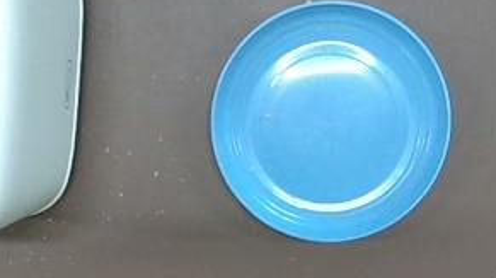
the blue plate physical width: 196 mm.
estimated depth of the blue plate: 561 mm.
